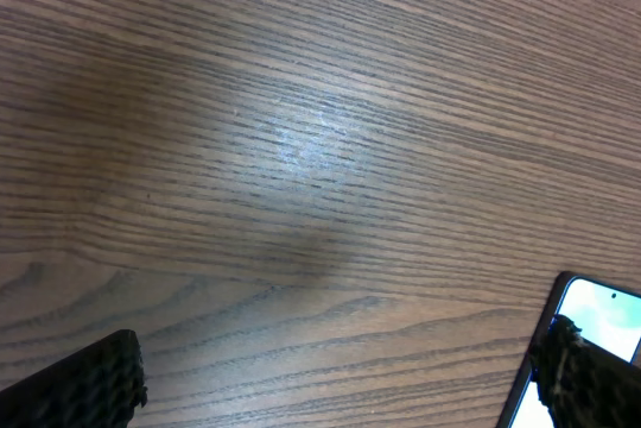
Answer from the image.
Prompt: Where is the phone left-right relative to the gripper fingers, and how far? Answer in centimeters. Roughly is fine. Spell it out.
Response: Right: seventeen centimetres.

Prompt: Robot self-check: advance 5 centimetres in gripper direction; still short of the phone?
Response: Yep.

